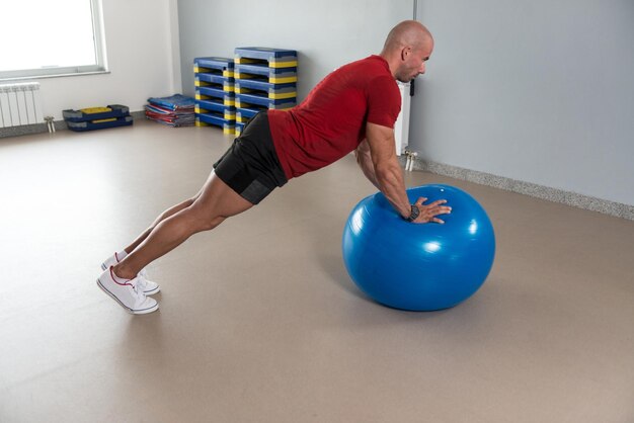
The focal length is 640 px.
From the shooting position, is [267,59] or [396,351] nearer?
[396,351]

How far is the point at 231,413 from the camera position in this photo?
6.81 feet

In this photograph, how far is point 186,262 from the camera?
3283mm

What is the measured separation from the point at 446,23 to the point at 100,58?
393cm

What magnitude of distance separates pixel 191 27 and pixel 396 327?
17.4 ft

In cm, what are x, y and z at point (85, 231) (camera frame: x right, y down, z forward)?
(-135, 12, 372)

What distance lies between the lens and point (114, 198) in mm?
4293

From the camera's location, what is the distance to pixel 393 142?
2.49m

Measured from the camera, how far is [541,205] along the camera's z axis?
4.21m

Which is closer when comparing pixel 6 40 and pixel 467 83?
pixel 467 83

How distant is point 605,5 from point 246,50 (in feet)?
10.6

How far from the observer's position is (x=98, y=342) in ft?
8.24

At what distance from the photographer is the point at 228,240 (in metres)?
3.58

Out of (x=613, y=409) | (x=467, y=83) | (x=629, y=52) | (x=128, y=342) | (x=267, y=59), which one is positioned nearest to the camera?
(x=613, y=409)

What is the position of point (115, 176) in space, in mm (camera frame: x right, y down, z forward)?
(-1528, -266, 4844)

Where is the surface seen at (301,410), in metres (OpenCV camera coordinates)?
(-0.05, 0.66, 2.10)

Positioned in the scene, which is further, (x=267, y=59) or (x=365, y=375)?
(x=267, y=59)

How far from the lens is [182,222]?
2564mm

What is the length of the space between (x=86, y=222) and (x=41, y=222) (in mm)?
273

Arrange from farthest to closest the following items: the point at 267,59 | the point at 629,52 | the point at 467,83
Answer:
the point at 267,59 > the point at 467,83 > the point at 629,52

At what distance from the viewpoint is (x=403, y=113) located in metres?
4.91

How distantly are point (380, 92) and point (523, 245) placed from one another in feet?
5.34

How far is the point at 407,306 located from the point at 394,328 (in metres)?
0.13
